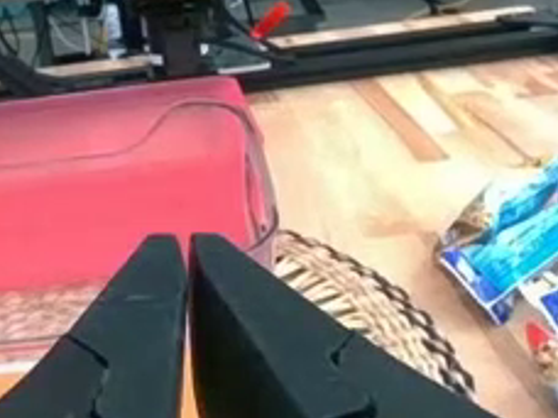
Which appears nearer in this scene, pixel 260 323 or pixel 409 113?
pixel 260 323

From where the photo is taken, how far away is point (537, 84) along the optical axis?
0.71m

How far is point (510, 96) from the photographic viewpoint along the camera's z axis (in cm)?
69.2

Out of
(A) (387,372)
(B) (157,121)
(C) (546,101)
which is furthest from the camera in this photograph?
(C) (546,101)

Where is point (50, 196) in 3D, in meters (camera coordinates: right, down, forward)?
(-0.121, -0.006, 0.411)

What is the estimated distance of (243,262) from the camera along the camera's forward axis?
0.10 metres

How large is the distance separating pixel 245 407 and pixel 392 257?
39.6cm

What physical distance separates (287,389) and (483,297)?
35.6cm

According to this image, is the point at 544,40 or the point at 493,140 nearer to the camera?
the point at 493,140

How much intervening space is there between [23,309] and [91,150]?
0.636 feet

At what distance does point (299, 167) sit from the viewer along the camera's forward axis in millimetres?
591

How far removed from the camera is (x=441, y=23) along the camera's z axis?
0.91 metres

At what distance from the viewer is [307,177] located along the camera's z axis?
577mm

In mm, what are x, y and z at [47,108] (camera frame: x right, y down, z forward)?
(-174, -75, 578)

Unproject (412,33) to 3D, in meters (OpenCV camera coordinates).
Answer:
(0.130, -0.178, 0.829)

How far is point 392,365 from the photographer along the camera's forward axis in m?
0.07

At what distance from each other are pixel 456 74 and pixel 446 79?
0.02m

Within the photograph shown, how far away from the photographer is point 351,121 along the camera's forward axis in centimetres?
66.7

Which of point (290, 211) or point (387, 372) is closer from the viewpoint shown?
point (387, 372)

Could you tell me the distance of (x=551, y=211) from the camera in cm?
46.0

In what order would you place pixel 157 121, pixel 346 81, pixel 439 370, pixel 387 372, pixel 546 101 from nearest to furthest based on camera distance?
pixel 387 372 < pixel 439 370 < pixel 157 121 < pixel 546 101 < pixel 346 81

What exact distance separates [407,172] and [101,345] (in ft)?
1.68

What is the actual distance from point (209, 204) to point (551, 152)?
269 millimetres
